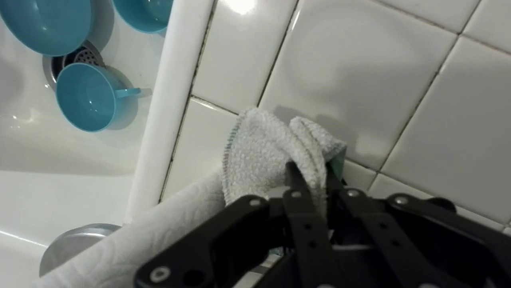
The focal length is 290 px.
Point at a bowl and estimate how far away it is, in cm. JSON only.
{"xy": [48, 23], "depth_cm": 43.2}
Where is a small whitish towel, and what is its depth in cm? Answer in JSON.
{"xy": [258, 168], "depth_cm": 18.2}
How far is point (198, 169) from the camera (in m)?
0.267
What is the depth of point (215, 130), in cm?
25.2
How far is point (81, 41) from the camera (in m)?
0.417
